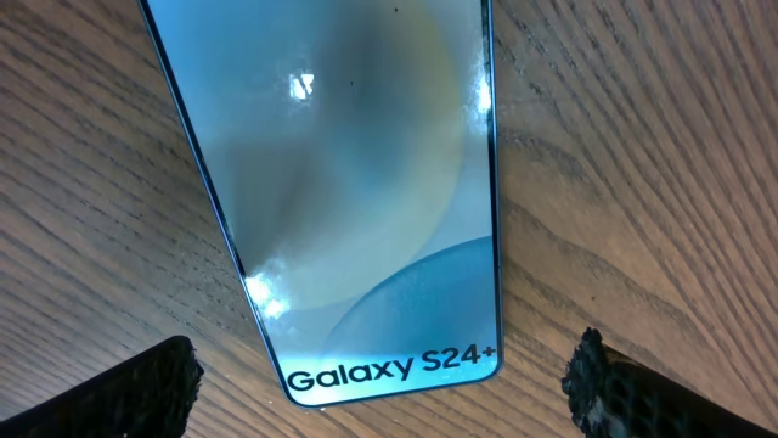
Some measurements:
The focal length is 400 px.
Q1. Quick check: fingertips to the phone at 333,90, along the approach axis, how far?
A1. 27 mm along the approach axis.

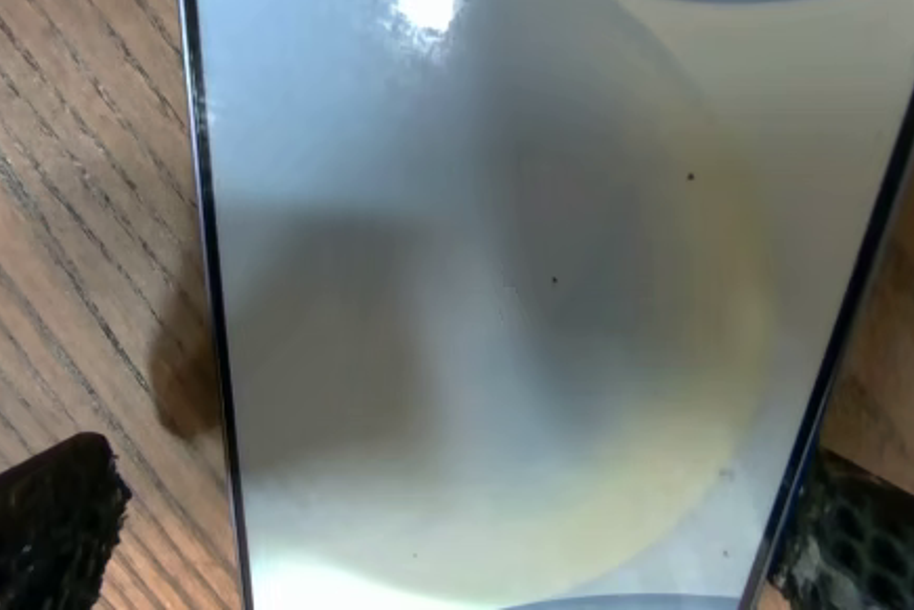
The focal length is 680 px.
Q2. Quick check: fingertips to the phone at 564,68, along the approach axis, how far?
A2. 7 mm along the approach axis.

